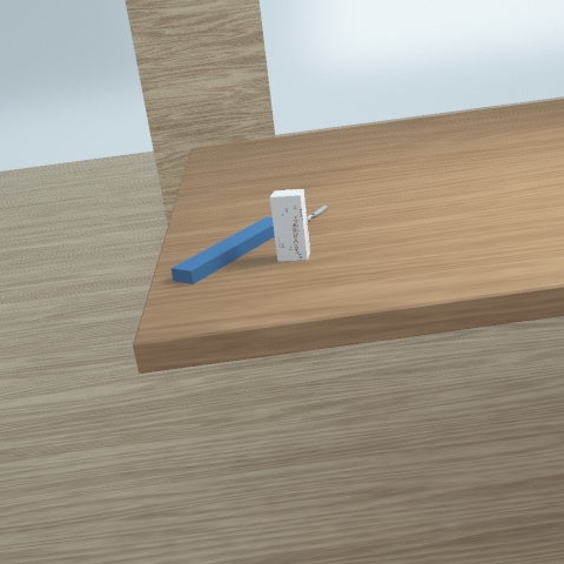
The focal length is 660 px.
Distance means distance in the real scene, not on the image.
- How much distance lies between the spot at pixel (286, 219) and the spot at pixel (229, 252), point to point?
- 3 inches
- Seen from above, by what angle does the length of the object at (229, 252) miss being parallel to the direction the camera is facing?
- 36 degrees
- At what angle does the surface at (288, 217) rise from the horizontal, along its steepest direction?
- 90 degrees
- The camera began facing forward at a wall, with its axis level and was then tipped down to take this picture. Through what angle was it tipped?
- 22 degrees
